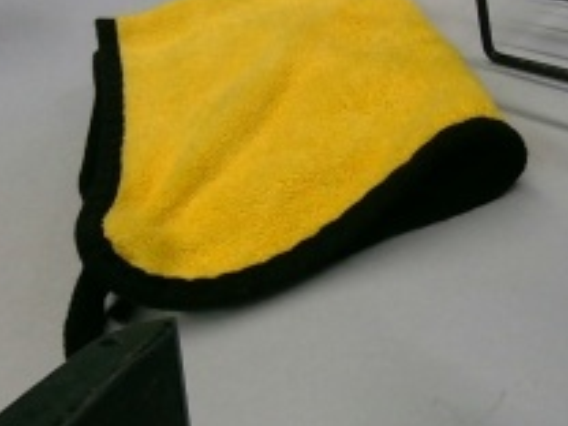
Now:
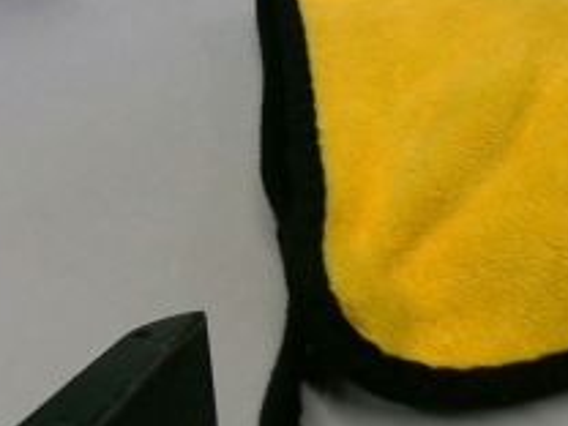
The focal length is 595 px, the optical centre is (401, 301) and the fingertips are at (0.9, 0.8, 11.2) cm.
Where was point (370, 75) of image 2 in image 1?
[168, 96]
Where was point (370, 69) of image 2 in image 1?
[169, 93]
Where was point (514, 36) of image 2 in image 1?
[278, 47]
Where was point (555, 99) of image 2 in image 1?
[303, 83]
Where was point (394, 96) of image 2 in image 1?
[185, 107]
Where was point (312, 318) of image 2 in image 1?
[94, 260]
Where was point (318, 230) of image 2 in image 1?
[107, 204]
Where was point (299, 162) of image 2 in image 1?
[102, 163]
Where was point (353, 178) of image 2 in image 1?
[147, 169]
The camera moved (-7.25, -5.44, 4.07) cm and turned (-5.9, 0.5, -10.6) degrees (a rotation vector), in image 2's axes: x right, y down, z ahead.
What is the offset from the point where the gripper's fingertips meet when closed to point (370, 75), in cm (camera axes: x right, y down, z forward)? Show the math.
Same point in image 1: (168, 96)
Lens distortion: small
Without the rotation = (168, 96) rotated by (5.9, -0.5, 10.6) degrees = (201, -19)
Shift in x = 201 - 370 = -169 px
Pixels from centre = 201 - 401 = -200 px
Depth = (focal length * move right - pixels from centre * move ahead) / shift = (595 * (-7.25) - (-200) * 4.07) / (-169) = (-4313.75 - (-814)) / (-169) = -3499.75 / (-169) = 20.7 cm
Right of the camera = (x - centre x) * depth / focal length = (370 - 401) * 20.7 / 595 = -1.1 cm
Down from the camera = (y - centre y) * depth / focal length = (75 - 301) * 20.7 / 595 = -7.9 cm
Offset = (right, down, depth) - fingertips = (-1.1, -7.9, 20.7) - (0.9, 0.8, 11.2) = (-2.0, -8.7, 9.5) cm
Between the fingers? no
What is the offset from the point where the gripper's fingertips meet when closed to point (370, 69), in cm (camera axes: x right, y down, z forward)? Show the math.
Same point in image 1: (169, 93)
Lens distortion: small
Without the rotation = (169, 93) rotated by (5.9, -0.5, 10.6) degrees = (202, -22)
Shift in x = 202 - 370 = -168 px
Pixels from centre = 202 - 401 = -199 px
Depth = (focal length * move right - pixels from centre * move ahead) / shift = (595 * (-7.25) - (-199) * 4.07) / (-168) = (-4313.75 - (-809.93)) / (-168) = -3503.82 / (-168) = 20.9 cm
Right of the camera = (x - centre x) * depth / focal length = (370 - 401) * 20.9 / 595 = -1.1 cm
Down from the camera = (y - centre y) * depth / focal length = (69 - 301) * 20.9 / 595 = -8.1 cm
Offset = (right, down, depth) - fingertips = (-1.1, -8.1, 20.9) - (0.9, 0.8, 11.2) = (-2.0, -8.9, 9.7) cm
Between the fingers? no
